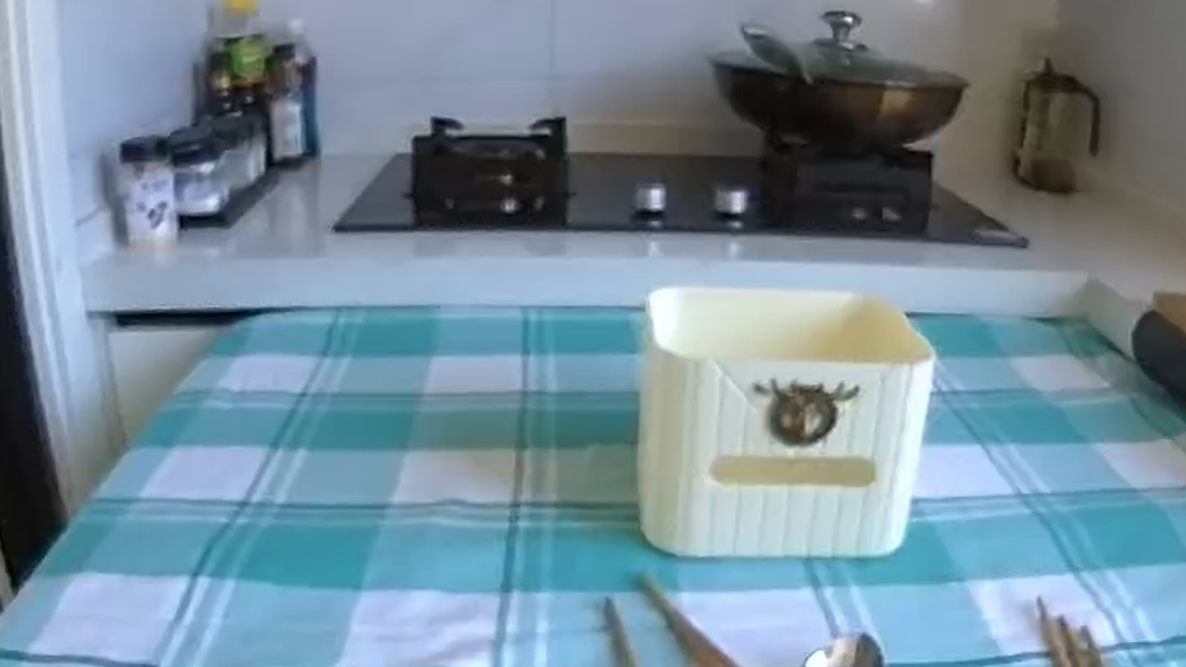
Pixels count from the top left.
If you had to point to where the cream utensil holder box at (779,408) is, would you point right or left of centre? Right
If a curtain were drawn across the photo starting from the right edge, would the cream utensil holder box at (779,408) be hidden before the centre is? Yes
